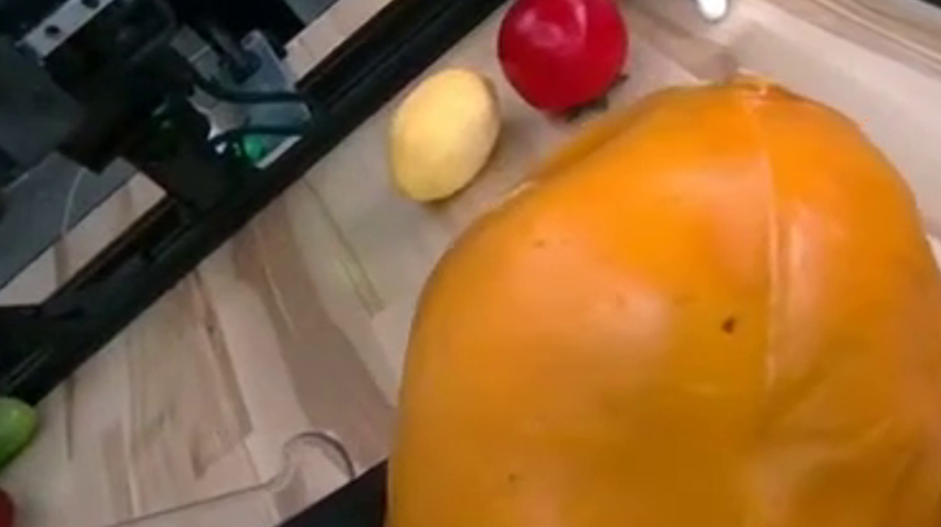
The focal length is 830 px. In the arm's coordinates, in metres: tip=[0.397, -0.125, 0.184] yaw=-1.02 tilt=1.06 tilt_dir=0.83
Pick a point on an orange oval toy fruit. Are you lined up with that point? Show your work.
Orange oval toy fruit: at (673, 464)
Spot straight below the gripper: (669, 484)
Offset right in the image: about 0.014 m
Offset up in the image: about -0.018 m (as if seen from straight overhead; perspective puts the point's pixel above the landing spot)
Image right, in the arm's axes = (cos(yaw), sin(yaw)) = (cos(-1.02), sin(-1.02)) = (0.523, -0.852)
Image up, in the arm's axes = (-sin(yaw), cos(yaw)) = (0.852, 0.523)
Move = offset right * image right + offset up * image up = 0.014 * (0.523, -0.852) + (-0.018) * (0.852, 0.523) = (-0.008, -0.021) m
Target = tip + move = (0.397, -0.125) + (-0.008, -0.021) = (0.389, -0.146) m
Distance to move = sqrt((-0.008)^2 + (-0.021)^2) = 0.022 m
Lined up (within 0.02 m)? 0.022 >= 0.02, so no
